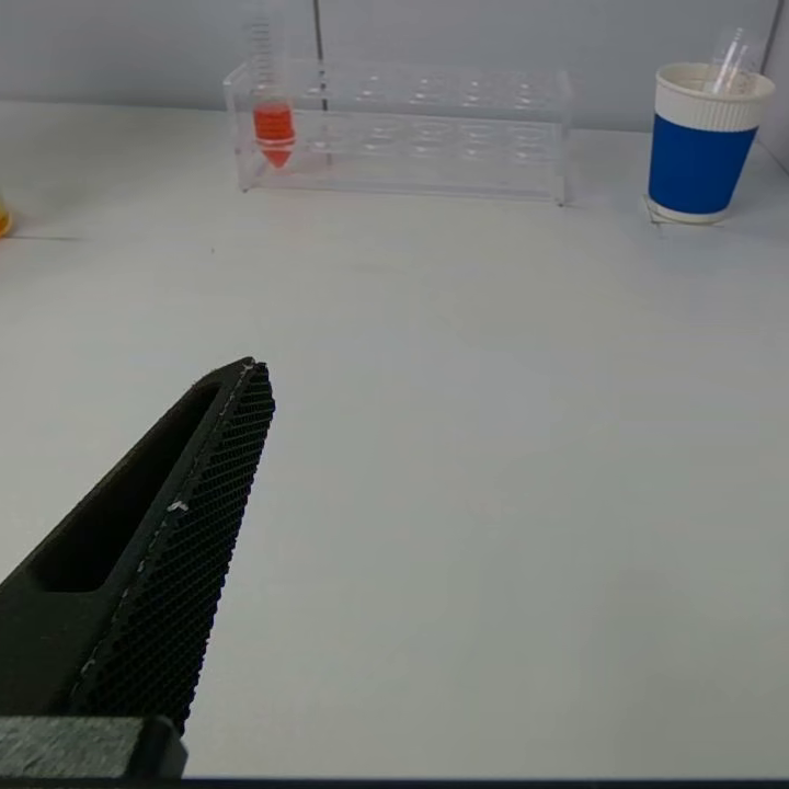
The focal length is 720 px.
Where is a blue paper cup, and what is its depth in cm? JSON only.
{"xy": [705, 124], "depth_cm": 45.3}
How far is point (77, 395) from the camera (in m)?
0.328
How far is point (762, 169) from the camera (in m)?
0.594
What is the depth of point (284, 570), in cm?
25.8
